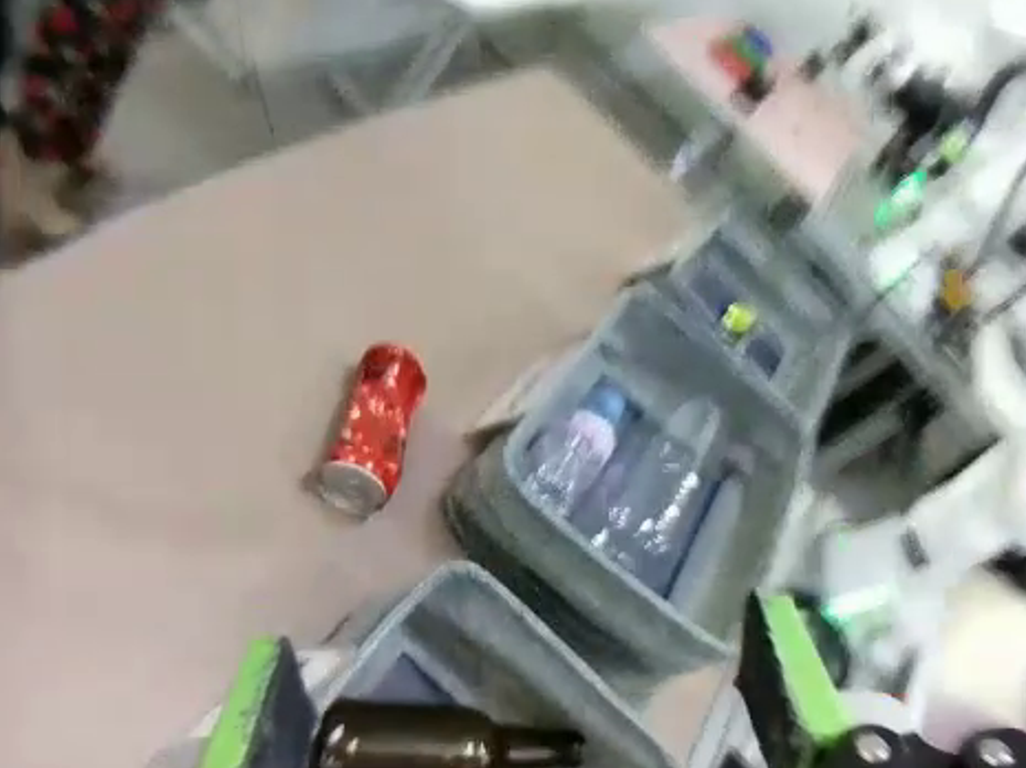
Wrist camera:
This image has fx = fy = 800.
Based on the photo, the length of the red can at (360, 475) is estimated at 12.3 cm.
